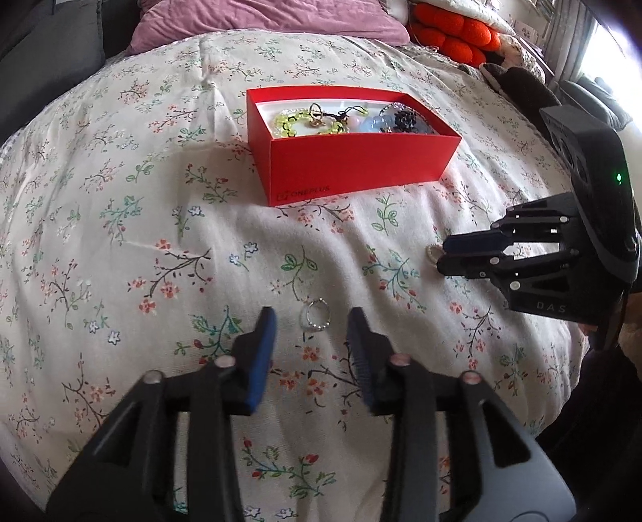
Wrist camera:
The depth of the surface at (246, 77) exceeds that of the surface at (186, 200) by 11.5 cm.
The depth of the surface at (341, 55) exceeds that of the surface at (299, 407) by 23.4 cm.
The depth of the surface at (130, 141) exceeds that of the surface at (149, 267) by 6.2 cm.
From the viewpoint of this photo, the surface at (512, 156) is 29.1 cm away.
